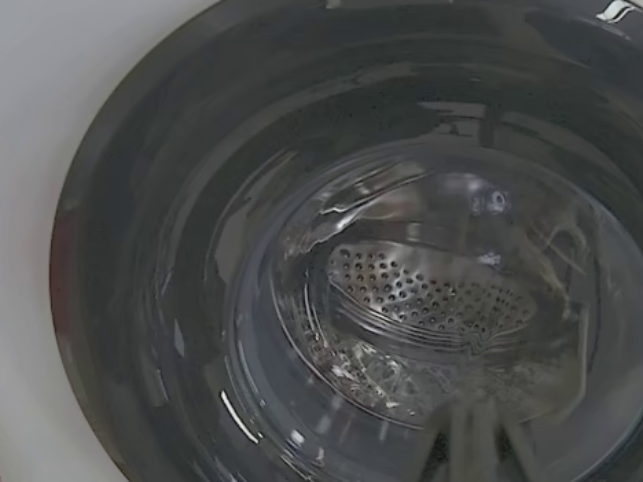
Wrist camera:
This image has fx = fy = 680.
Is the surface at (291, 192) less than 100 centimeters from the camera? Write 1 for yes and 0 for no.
1
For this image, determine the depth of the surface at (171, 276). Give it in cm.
46.6 centimeters
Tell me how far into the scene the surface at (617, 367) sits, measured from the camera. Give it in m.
0.447 meters
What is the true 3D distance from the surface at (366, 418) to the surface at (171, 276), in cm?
19.3 centimeters
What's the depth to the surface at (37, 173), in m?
0.474 meters
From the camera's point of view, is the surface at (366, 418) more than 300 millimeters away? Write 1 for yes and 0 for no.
1
